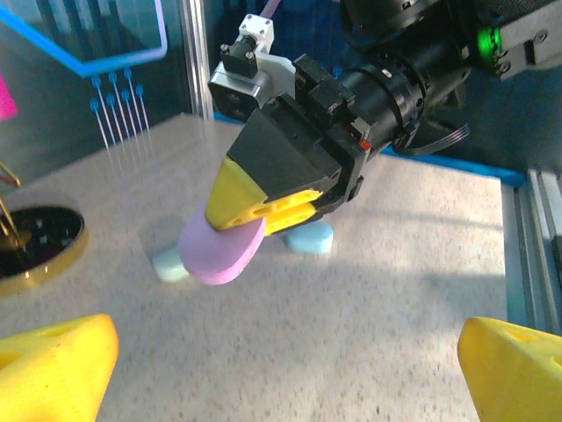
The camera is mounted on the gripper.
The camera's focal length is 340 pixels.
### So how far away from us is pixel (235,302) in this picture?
36.3 cm

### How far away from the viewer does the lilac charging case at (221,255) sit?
18.9 cm

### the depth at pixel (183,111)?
84.6 cm

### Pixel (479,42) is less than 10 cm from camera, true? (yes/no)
no

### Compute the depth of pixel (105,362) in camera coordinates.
9.0 cm

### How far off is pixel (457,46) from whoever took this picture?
22.2 cm

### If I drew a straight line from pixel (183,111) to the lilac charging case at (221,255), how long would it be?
74.1 cm

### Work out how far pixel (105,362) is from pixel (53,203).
52.0 cm

